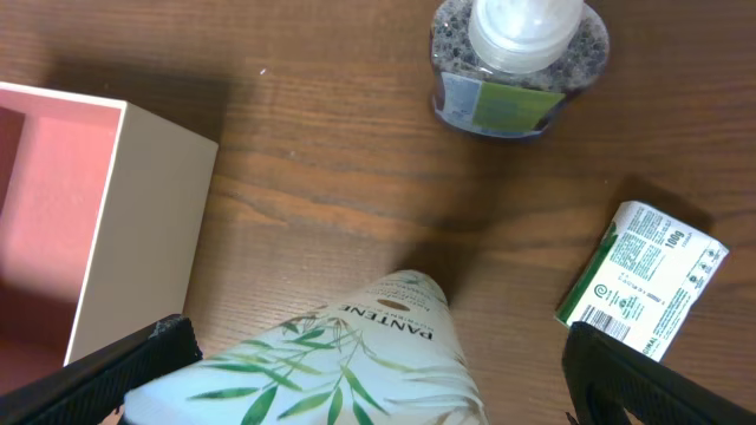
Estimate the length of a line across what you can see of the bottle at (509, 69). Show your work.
Physical span ≈ 7.4 cm
Endpoints: (434, 69), (603, 69)
Span in pixels = 603 - 434 = 169 px
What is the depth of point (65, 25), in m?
0.335
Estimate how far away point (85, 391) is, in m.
0.062
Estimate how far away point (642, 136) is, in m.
0.251
